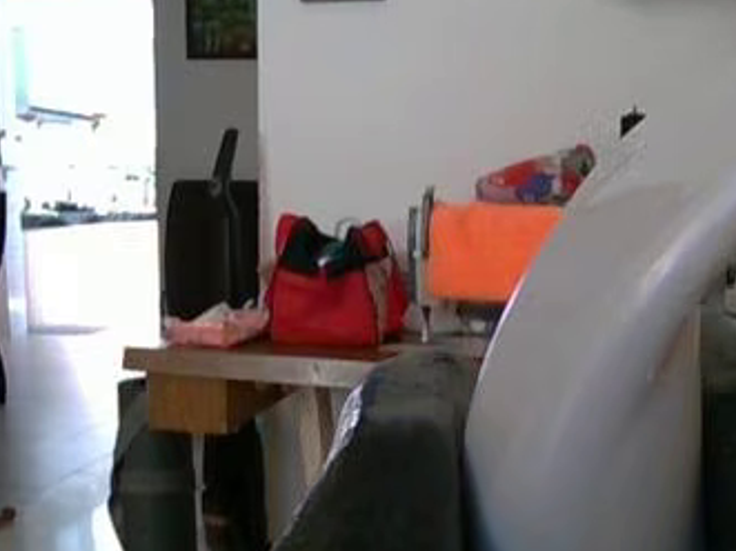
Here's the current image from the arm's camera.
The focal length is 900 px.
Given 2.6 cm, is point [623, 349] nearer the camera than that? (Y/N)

N

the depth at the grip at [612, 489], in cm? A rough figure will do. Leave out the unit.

6

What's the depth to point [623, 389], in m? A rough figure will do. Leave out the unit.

0.06

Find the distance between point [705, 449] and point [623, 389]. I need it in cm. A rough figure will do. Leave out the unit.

1

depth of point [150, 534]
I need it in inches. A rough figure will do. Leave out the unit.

47

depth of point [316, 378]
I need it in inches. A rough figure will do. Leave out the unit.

43

